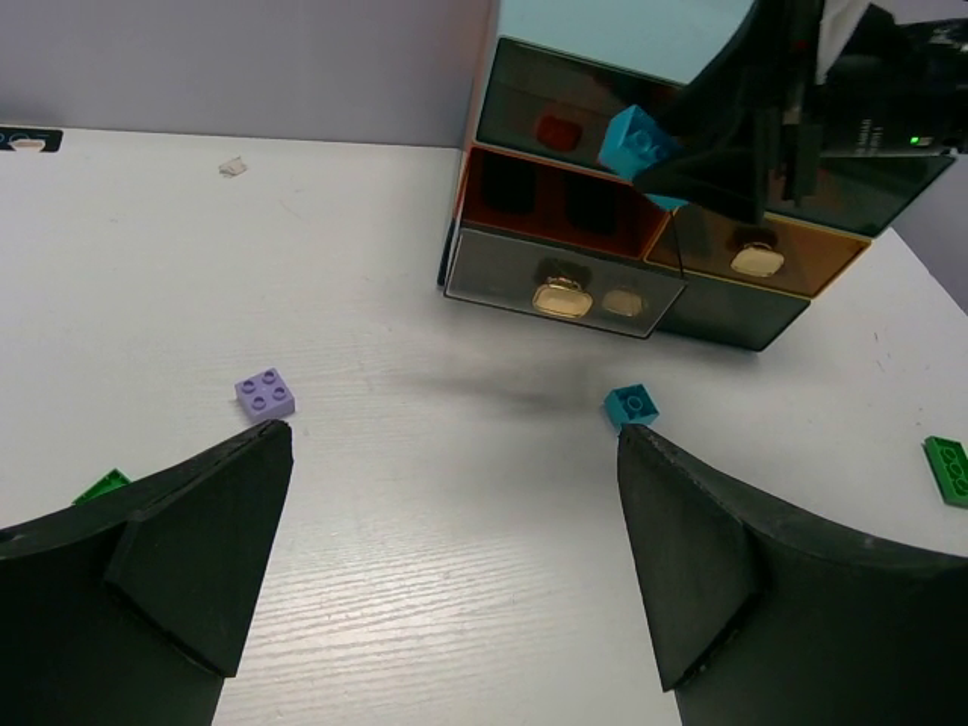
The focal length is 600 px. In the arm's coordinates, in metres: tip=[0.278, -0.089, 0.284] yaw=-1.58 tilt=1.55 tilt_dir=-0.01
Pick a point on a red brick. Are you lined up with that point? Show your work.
Red brick: at (560, 133)
Where the gripper would land if lowered vertically: (361, 667)
Gap right in the image ≈ 0.084 m
Gap up in the image ≈ 0.307 m
Image right, in the arm's axes = (cos(yaw), sin(yaw)) = (cos(-1.58), sin(-1.58)) = (-0.009, -1.000)
Image up, in the arm's axes = (-sin(yaw), cos(yaw)) = (1.000, -0.009)
Move = gap right × image right + gap up × image up = 0.084 × (-0.009, -1.000) + 0.307 × (1.000, -0.009) = (0.306, -0.087) m
New position = tip + move = (0.278, -0.089) + (0.306, -0.087) = (0.584, -0.176) m
Length of the move = √(0.306² + (-0.087)²) = 0.318 m
Lined up (within 0.02 m)? 0.318 ≥ 0.02, so no
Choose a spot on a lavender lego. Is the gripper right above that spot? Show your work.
Lavender lego: at (265, 395)
Where the gripper would land if lowered vertically: (361, 667)
Gap right in the image ≈ -0.093 m
Gap up in the image ≈ 0.170 m
Image right, in the arm's axes = (cos(yaw), sin(yaw)) = (cos(-1.58), sin(-1.58)) = (-0.009, -1.000)
Image up, in the arm's axes = (-sin(yaw), cos(yaw)) = (1.000, -0.009)
Move = gap right × image right + gap up × image up = -0.093 × (-0.009, -1.000) + 0.170 × (1.000, -0.009) = (0.171, 0.091) m
New position = tip + move = (0.278, -0.089) + (0.171, 0.091) = (0.449, 0.002) m
Length of the move = √(0.171² + 0.091²) = 0.194 m
Lined up (within 0.02 m)? 0.194 ≥ 0.02, so no
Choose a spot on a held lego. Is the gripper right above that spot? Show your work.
Held lego: at (639, 139)
Where the gripper would land if lowered vertically: (361, 667)
Gap right in the image ≈ 0.115 m
Gap up in the image ≈ 0.249 m
Image right, in the arm's axes = (cos(yaw), sin(yaw)) = (cos(-1.58), sin(-1.58)) = (-0.009, -1.000)
Image up, in the arm's axes = (-sin(yaw), cos(yaw)) = (1.000, -0.009)
Move = gap right × image right + gap up × image up = 0.115 × (-0.009, -1.000) + 0.249 × (1.000, -0.009) = (0.248, -0.117) m
New position = tip + move = (0.278, -0.089) + (0.248, -0.117) = (0.526, -0.206) m
Length of the move = √(0.248² + (-0.117)²) = 0.274 m
Lined up (within 0.02 m)? 0.274 ≥ 0.02, so no
